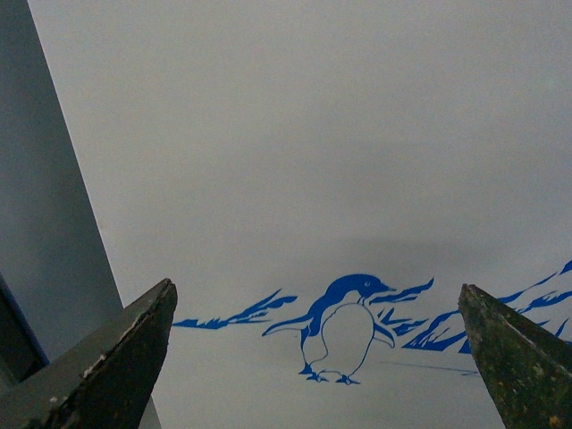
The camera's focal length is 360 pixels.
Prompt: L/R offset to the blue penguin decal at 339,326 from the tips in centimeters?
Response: right: 3.3 cm

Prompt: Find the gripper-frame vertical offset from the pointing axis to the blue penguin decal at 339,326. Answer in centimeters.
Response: down: 14.1 cm

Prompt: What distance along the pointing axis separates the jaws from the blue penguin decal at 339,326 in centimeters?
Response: ~12.1 cm

